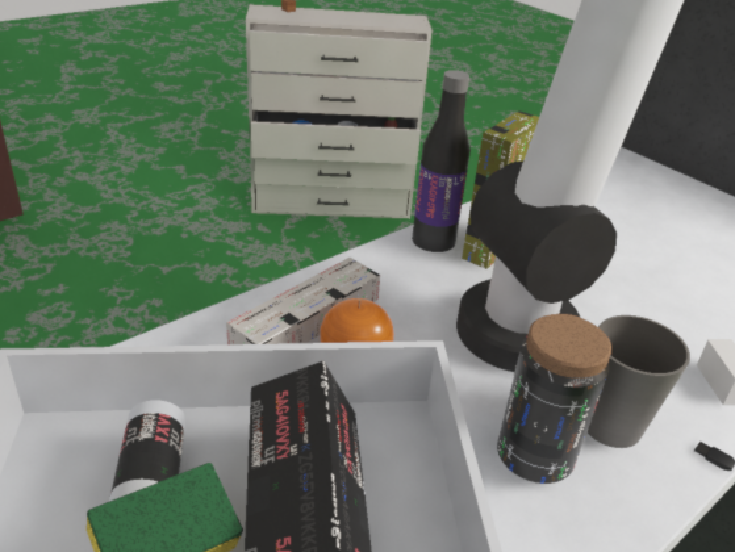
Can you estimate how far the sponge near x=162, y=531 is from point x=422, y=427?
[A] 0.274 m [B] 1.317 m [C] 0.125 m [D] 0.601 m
A

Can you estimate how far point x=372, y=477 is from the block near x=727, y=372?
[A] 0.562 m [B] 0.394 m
B

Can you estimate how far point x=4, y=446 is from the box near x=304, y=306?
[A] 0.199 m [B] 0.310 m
B

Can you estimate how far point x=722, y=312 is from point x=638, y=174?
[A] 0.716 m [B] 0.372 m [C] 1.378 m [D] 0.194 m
B

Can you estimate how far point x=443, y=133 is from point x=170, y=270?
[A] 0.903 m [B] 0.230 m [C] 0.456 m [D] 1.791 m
D

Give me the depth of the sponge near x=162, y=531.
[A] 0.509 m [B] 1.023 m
A

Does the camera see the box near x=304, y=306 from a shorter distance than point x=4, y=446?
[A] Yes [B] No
B

